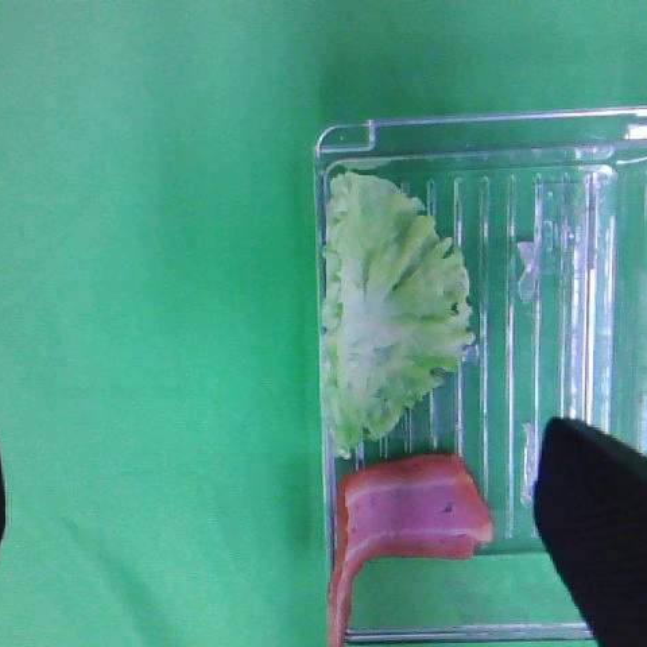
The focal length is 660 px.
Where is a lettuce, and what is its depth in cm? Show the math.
Location: (396, 310)
Endpoints: (397, 186), (397, 422)
Apparent size = 422 - 186 = 236 px
Actual size: about 10.2 cm
Distance = focal length * actual size / apparent size = 660 * 10.2 / 236 = 28.5 cm
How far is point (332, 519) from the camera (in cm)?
29.4
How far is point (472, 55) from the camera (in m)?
0.276
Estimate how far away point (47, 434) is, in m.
0.302
